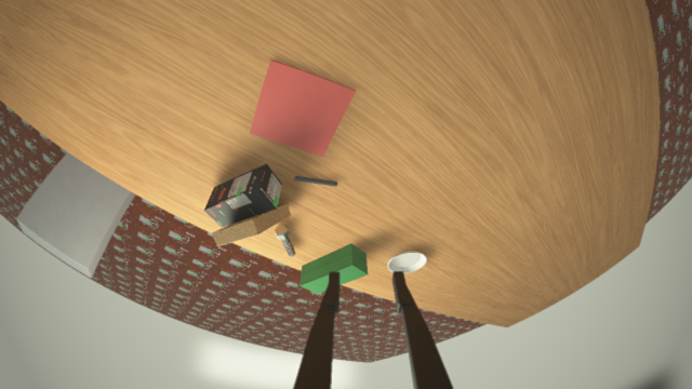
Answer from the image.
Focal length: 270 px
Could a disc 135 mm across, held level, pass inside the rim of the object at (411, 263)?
no
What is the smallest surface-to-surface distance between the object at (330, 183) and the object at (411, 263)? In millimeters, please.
170
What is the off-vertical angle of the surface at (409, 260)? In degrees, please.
89
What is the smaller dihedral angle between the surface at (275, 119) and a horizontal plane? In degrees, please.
0
